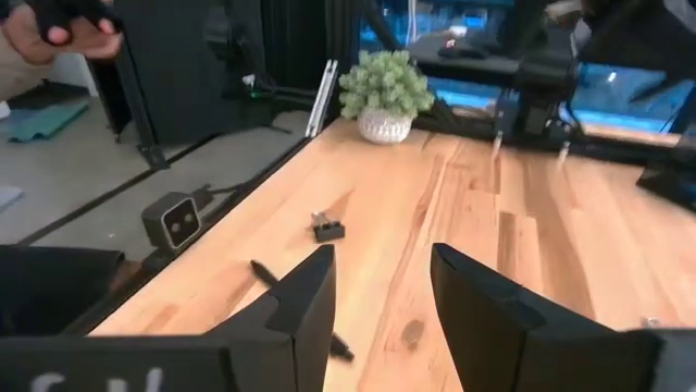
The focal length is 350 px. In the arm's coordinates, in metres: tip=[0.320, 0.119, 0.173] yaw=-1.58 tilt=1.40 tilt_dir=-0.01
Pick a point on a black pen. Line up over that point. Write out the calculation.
Black pen: pixel (339, 352)
Spot straight below the gripper: below the image
Error right in the image ≈ -0.019 m
Error up in the image ≈ 0.093 m
Image right, in the arm's axes = (cos(yaw), sin(yaw)) = (cos(-1.58), sin(-1.58)) = (-0.009, -1.000)
Image up, in the arm's axes = (-sin(yaw), cos(yaw)) = (1.000, -0.009)
Move = error right * image right + error up * image up = -0.019 * (-0.009, -1.000) + 0.093 * (1.000, -0.009) = (0.093, 0.018) m
New position = tip + move = (0.320, 0.119) + (0.093, 0.018) = (0.413, 0.137) m
Distance to move = sqrt(0.093^2 + 0.018^2) = 0.095 m
Lined up already (within 0.02 m)? 0.095 >= 0.02, so no
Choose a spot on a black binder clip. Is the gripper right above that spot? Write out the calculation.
Black binder clip: pixel (330, 230)
Spot straight below the gripper: below the image
Error right in the image ≈ -0.034 m
Error up in the image ≈ 0.233 m
Image right, in the arm's axes = (cos(yaw), sin(yaw)) = (cos(-1.58), sin(-1.58)) = (-0.009, -1.000)
Image up, in the arm's axes = (-sin(yaw), cos(yaw)) = (1.000, -0.009)
Move = error right * image right + error up * image up = -0.034 * (-0.009, -1.000) + 0.233 * (1.000, -0.009) = (0.233, 0.032) m
New position = tip + move = (0.320, 0.119) + (0.233, 0.032) = (0.553, 0.151) m
Distance to move = sqrt(0.233^2 + 0.032^2) = 0.235 m
Lined up (within 0.02 m)? 0.235 >= 0.02, so no
